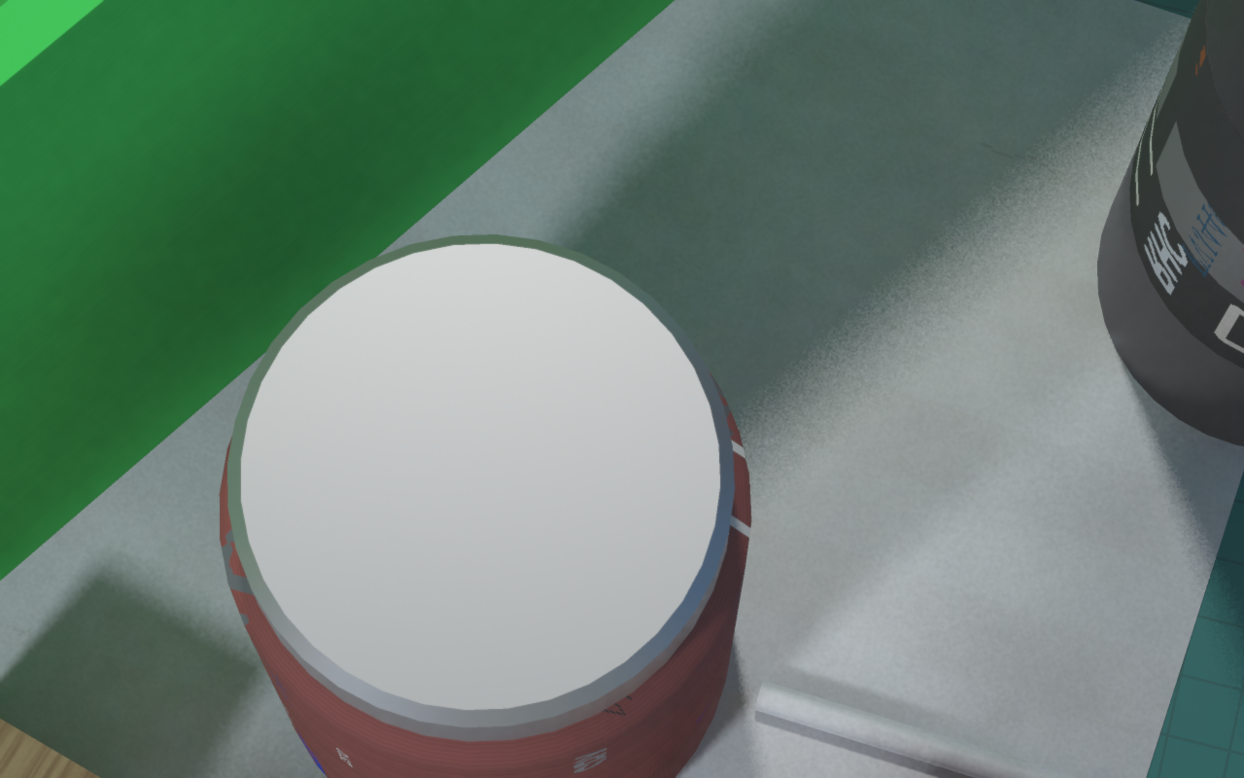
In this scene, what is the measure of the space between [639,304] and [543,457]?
0.082 feet

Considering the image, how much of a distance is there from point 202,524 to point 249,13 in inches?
5.51

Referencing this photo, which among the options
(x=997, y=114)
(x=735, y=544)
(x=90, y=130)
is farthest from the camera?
(x=997, y=114)

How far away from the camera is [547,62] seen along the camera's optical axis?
59.4 centimetres

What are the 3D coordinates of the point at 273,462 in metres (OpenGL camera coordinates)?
(-0.047, -0.010, -0.484)

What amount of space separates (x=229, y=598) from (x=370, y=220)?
66mm

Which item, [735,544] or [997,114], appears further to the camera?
[997,114]

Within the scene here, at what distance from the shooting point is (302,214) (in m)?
0.560

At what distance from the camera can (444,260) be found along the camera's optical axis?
1.614ft

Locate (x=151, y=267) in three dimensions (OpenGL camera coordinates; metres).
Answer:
(-0.069, 0.018, -0.527)

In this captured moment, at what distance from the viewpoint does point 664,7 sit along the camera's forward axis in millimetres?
619

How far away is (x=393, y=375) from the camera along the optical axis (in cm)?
48.7

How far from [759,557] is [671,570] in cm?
11.5

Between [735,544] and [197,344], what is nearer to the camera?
[735,544]

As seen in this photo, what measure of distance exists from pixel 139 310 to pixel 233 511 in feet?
0.212

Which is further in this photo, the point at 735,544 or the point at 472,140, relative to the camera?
the point at 472,140

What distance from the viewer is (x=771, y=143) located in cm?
61.3

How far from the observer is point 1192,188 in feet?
1.716

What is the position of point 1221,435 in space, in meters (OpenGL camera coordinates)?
(0.099, -0.008, -0.597)

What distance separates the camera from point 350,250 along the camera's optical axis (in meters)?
0.594

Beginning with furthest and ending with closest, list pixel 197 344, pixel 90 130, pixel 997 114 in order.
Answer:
pixel 997 114 → pixel 197 344 → pixel 90 130

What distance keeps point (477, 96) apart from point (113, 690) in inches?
4.48

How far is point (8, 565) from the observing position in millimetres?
589
